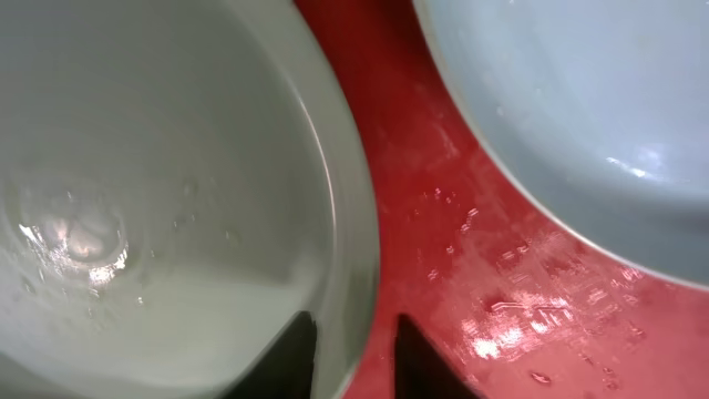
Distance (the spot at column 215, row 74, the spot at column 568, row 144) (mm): 91
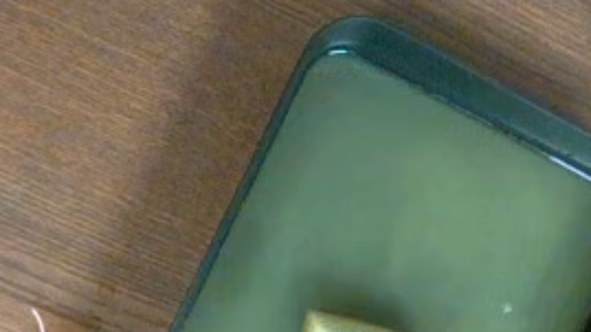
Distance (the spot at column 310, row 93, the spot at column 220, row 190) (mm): 59
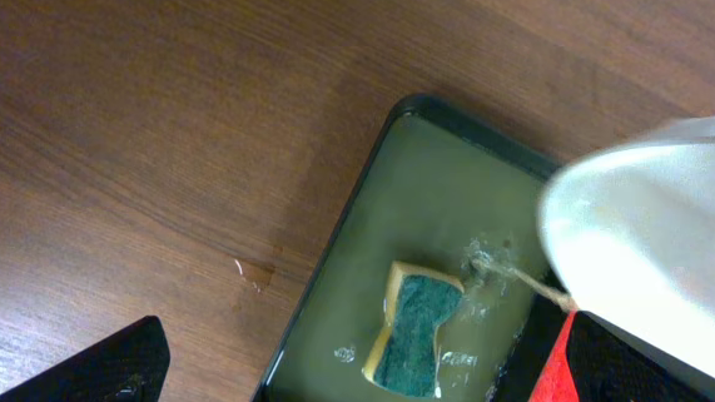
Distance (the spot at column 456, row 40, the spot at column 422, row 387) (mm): 273
